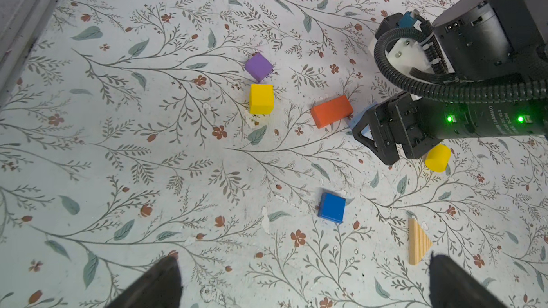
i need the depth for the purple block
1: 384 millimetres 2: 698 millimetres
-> 1
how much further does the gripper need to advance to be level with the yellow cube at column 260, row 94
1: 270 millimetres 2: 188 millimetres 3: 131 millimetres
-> 1
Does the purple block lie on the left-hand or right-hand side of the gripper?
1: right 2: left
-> 2
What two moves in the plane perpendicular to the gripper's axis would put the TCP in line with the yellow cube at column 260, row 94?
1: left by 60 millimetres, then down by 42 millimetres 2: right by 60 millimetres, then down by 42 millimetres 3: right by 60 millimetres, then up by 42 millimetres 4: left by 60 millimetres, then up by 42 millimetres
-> 1
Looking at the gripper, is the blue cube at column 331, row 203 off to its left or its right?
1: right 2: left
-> 1
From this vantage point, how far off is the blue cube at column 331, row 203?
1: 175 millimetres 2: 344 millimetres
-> 2
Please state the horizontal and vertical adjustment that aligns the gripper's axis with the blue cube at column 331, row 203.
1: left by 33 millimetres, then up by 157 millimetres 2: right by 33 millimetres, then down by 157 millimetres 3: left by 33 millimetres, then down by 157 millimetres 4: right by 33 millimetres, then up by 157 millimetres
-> 2
